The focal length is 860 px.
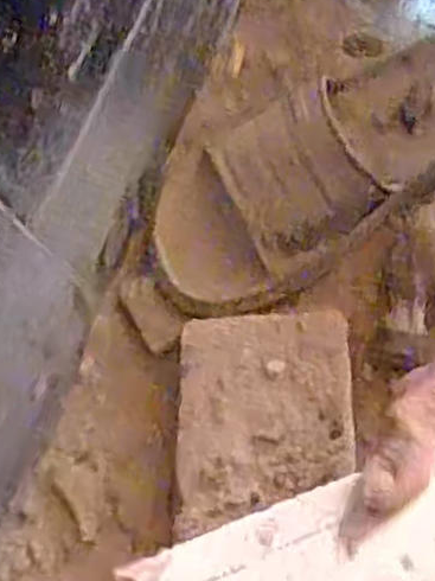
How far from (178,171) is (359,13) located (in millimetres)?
199

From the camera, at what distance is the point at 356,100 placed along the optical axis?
0.550m

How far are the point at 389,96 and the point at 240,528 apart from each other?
327 mm

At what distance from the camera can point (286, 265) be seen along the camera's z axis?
1.650 feet

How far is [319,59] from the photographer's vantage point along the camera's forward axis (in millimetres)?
587

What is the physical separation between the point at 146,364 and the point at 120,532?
0.296ft

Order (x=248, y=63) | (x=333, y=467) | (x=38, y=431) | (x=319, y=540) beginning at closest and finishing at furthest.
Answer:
1. (x=319, y=540)
2. (x=333, y=467)
3. (x=38, y=431)
4. (x=248, y=63)

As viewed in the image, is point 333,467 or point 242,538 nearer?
point 242,538

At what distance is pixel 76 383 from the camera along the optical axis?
51.3cm

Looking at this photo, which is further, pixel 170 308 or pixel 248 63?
pixel 248 63

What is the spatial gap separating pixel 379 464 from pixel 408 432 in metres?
0.014

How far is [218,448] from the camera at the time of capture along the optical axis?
1.542 feet

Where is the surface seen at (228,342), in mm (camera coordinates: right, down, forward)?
(7, 27, 484)

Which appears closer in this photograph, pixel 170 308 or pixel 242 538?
pixel 242 538

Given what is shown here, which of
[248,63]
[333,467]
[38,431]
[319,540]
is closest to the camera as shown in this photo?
[319,540]

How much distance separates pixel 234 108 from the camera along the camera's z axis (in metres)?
0.583

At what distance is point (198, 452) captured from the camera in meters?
0.471

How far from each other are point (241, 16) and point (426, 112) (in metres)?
0.146

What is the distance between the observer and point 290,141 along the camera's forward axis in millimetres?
483

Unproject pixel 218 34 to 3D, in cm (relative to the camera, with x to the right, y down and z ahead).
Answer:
(0.0, -17.0, 56.5)

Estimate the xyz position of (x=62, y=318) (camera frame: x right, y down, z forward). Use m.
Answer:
(-0.085, 0.014, 0.505)

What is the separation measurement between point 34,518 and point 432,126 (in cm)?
33.4

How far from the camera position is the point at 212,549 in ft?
1.037
